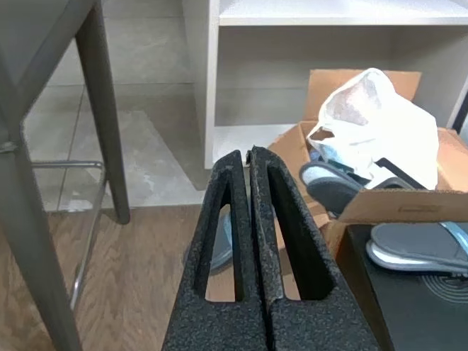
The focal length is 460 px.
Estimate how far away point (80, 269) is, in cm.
91.1
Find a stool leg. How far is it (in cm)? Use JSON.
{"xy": [90, 37], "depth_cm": 72.8}
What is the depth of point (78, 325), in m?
0.862
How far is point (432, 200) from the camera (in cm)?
69.1
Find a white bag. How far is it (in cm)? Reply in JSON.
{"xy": [379, 127], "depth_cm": 90.8}
